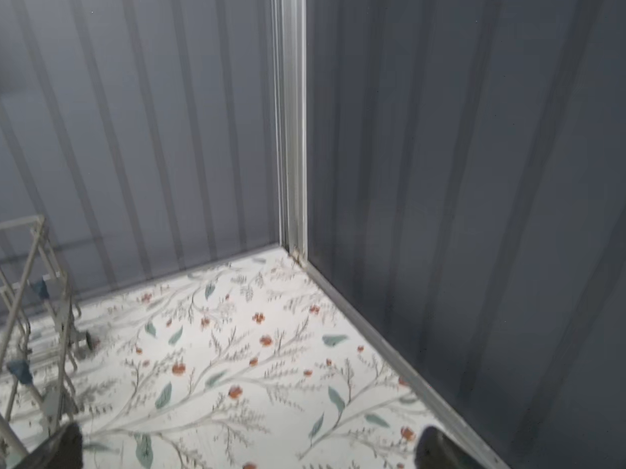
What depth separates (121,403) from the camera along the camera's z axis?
1.032 feet

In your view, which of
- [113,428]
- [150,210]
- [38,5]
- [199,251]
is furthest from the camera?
[199,251]

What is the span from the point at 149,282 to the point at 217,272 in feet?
0.358

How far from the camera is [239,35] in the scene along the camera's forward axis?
0.455 metres

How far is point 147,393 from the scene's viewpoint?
32.7 cm

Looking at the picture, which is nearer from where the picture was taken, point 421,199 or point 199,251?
point 421,199

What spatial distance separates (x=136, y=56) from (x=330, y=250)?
36.6 cm

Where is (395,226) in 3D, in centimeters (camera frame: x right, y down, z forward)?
(8.7, -0.8, 39.9)

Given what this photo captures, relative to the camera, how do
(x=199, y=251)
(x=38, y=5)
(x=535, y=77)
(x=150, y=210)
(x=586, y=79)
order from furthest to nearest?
1. (x=199, y=251)
2. (x=150, y=210)
3. (x=38, y=5)
4. (x=535, y=77)
5. (x=586, y=79)

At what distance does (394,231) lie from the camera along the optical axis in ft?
1.313

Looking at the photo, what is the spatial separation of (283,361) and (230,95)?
13.67 inches

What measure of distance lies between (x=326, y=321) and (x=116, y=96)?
1.242ft

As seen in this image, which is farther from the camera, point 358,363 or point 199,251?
point 199,251

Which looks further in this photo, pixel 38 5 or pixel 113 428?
pixel 38 5

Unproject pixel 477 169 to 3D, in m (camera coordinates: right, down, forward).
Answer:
(0.126, -0.048, 0.300)

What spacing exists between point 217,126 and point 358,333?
1.088ft

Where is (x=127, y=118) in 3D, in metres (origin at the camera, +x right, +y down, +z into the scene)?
(-0.246, -0.145, 0.416)

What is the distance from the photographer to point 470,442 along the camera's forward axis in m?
0.341

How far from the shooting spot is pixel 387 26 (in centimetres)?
34.3

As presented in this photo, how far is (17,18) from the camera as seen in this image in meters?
0.323

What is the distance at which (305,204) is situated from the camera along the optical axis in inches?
22.73

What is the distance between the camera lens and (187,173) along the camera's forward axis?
48.5cm

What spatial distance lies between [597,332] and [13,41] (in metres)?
0.578
